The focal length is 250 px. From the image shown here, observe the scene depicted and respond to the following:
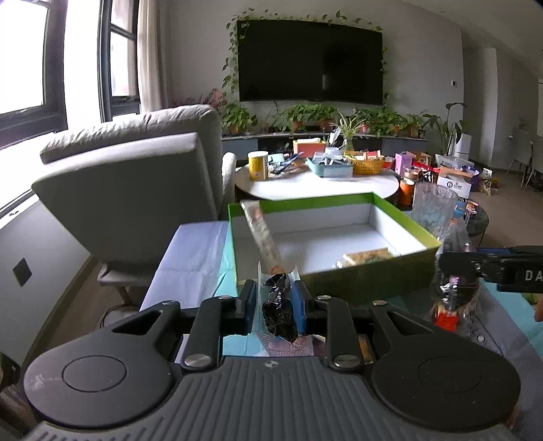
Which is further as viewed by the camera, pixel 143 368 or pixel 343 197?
pixel 343 197

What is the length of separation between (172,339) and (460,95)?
4100 mm

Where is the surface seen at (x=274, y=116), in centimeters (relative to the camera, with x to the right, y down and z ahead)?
(3.5, -117.7, 252.6)

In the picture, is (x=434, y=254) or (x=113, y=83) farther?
(x=113, y=83)

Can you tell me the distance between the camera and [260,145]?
8.033 ft

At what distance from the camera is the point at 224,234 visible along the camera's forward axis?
1.562 ft

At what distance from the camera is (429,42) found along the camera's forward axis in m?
2.113

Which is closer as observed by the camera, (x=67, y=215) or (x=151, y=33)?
(x=67, y=215)

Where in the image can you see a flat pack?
(364, 255)

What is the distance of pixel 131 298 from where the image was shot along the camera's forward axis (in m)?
1.016

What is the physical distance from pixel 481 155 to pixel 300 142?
12.901ft

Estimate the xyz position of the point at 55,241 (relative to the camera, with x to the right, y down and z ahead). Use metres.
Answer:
(-1.051, 0.066, 0.903)

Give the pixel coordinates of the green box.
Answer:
(360, 283)

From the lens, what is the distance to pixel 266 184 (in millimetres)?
1046

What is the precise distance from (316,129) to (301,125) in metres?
0.188

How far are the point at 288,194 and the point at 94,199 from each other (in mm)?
659

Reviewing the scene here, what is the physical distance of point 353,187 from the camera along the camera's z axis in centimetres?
97.5

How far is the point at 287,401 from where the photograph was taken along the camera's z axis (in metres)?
0.046

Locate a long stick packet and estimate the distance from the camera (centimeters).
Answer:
(264,237), 37.9 centimeters

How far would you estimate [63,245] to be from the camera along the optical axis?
3.199ft
